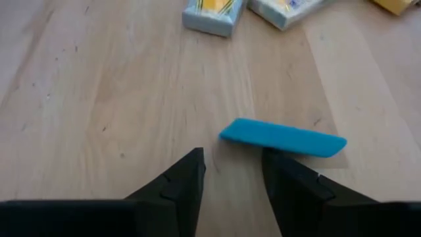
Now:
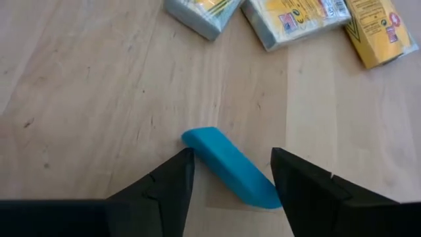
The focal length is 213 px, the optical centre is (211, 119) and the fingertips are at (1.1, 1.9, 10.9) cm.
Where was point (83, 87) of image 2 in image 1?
[137, 95]
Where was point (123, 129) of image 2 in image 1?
[173, 118]
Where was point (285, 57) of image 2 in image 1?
[301, 31]
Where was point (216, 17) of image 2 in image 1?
[226, 15]
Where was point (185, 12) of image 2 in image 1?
[200, 21]
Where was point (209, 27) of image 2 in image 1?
[222, 24]
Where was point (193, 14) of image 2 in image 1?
[206, 19]
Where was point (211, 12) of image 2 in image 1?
[221, 13]
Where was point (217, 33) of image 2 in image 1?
[230, 27]
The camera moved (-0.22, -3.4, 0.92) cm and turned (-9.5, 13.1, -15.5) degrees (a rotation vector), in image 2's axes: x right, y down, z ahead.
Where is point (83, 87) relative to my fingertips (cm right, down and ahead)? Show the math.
Match in image 1: (137, 95)
Lens distortion: small
Without the rotation = (137, 95) rotated by (9.5, -13.1, 15.5) degrees = (89, 24)
Disparity in y = 24 - 87 = -63 px
Pixels from centre = 24 - 119 = -95 px
Depth = (focal length · move down - pixels from centre · move ahead) / disparity = (213 · (-3.4) - (-95) · 0.92) / (-63) = (-724.2 - (-87.4)) / (-63) = -636.8 / (-63) = 10.1 cm
Right of the camera = (x - centre x) · depth / focal length = (83 - 211) · 10.1 / 213 = -6.1 cm
Down from the camera = (y - centre y) · depth / focal length = (87 - 119) · 10.1 / 213 = -1.5 cm
Offset = (right, down, depth) - fingertips = (-6.1, -1.5, 10.1) - (1.1, 1.9, 10.9) = (-7.2, -3.4, -0.8) cm
Between the fingers? no
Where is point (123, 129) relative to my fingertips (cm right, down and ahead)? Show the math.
Match in image 1: (173, 118)
Lens distortion: small
Without the rotation = (173, 118) rotated by (9.5, -13.1, 15.5) degrees = (126, 63)
Disparity in y = 63 - 129 = -66 px
Pixels from centre = 63 - 119 = -56 px
Depth = (focal length · move down - pixels from centre · move ahead) / disparity = (213 · (-3.4) - (-56) · 0.92) / (-66) = (-724.2 - (-51.52)) / (-66) = -672.68 / (-66) = 10.2 cm
Right of the camera = (x - centre x) · depth / focal length = (123 - 211) · 10.2 / 213 = -4.2 cm
Down from the camera = (y - centre y) · depth / focal length = (129 - 119) · 10.2 / 213 = 0.5 cm
Offset = (right, down, depth) - fingertips = (-4.2, 0.5, 10.2) - (1.1, 1.9, 10.9) = (-5.3, -1.4, -0.7) cm
Between the fingers? no
